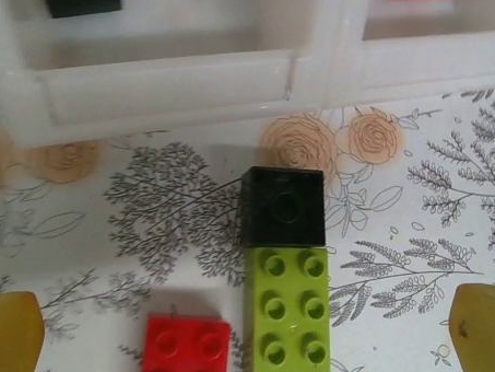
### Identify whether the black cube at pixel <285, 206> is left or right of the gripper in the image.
right

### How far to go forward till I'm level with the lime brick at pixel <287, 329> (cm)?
5.0 cm

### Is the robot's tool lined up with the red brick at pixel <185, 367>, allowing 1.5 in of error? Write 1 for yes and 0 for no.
0

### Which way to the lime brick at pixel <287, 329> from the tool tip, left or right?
right

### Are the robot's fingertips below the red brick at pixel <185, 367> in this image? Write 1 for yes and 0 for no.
0

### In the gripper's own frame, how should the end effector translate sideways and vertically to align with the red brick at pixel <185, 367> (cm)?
2.1 cm left, 6.6 cm down

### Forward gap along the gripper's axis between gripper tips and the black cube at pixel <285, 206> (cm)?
7.9 cm

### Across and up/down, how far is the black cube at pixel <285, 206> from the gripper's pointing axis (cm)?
1.8 cm right, 2.4 cm down

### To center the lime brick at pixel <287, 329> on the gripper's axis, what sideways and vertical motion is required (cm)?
1.8 cm right, 6.2 cm down

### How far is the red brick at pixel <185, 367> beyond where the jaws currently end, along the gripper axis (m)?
0.036 m

